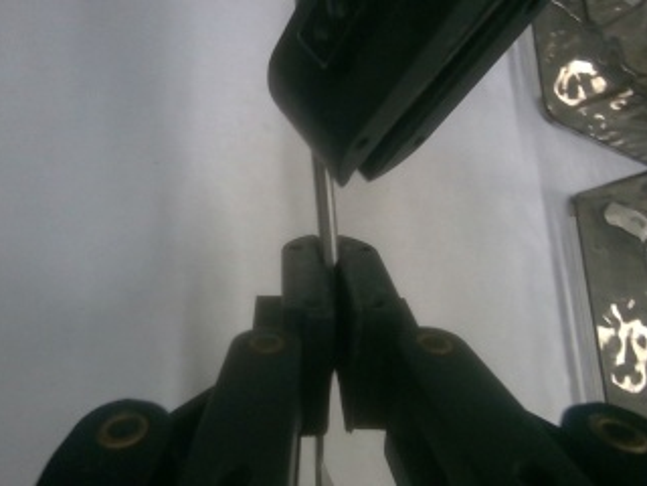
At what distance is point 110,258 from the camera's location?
11.7cm

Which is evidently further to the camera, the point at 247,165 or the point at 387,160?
the point at 247,165

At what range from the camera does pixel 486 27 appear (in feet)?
0.22

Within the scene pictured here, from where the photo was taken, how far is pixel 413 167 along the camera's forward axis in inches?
7.62

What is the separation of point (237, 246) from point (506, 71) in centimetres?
19.6

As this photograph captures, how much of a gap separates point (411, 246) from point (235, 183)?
0.255 feet

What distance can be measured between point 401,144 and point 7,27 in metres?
0.12

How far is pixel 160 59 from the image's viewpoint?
14.0 centimetres

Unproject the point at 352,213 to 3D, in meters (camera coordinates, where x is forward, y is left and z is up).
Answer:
(0.169, -0.011, 0.011)

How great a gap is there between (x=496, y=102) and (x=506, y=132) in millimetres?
17

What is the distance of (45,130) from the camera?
116 mm

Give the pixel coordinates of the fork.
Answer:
[322, 209]

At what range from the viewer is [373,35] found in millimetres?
62

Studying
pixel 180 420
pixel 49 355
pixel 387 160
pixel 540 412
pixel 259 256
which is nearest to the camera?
pixel 180 420

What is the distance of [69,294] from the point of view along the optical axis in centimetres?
11.0

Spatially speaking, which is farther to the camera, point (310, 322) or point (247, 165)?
point (247, 165)

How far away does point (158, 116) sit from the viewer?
135 millimetres

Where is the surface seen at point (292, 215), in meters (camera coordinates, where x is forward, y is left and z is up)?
(0.154, 0.011, 0.010)
